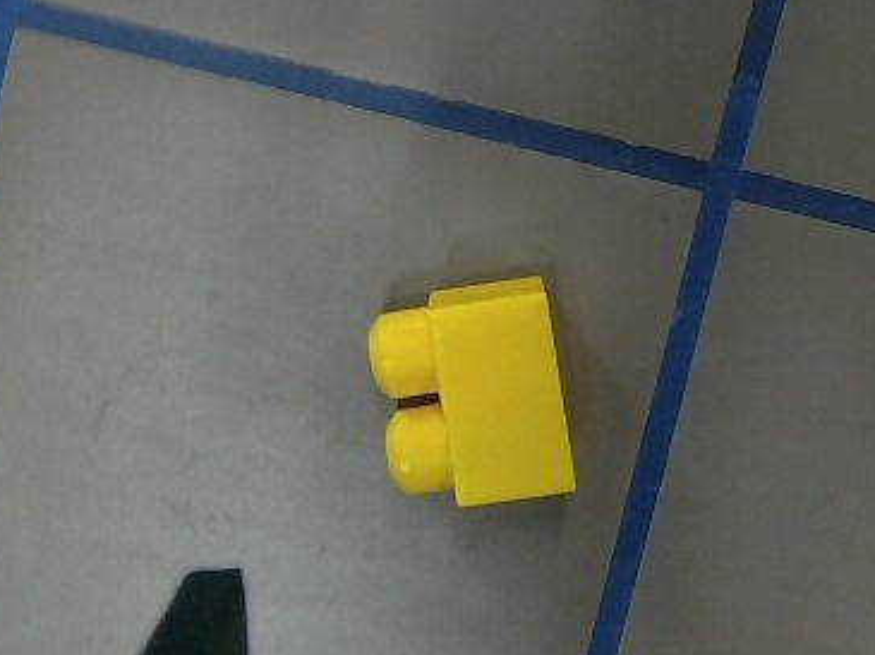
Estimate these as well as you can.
How far is the yellow block in front of your fingers, counting only the gripper's forward direction?
A: 0.176 m
B: 0.125 m
C: 0.088 m
Answer: A
gripper to the yellow block: go left or go right?
A: left
B: right
Answer: A
